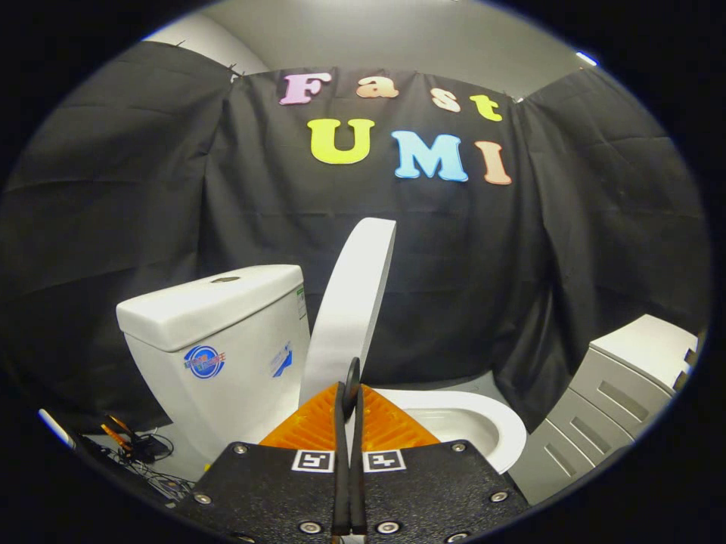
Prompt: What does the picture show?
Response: A fisheye view of a gripper facing a white toilet with its lid raised, beside a set of drawers and in front of black curtains with colorful letters.

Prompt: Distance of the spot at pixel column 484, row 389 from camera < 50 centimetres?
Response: no

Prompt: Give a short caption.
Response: A gripper with orange fingers in front of a white toilet, with colorful letters on a black curtain behind.

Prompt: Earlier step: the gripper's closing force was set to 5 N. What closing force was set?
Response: 5 N

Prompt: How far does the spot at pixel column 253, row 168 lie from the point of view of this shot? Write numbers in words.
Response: one hundred two centimetres

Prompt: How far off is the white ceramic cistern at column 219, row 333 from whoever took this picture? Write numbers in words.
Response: twenty-four centimetres

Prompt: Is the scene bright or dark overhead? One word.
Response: Bright

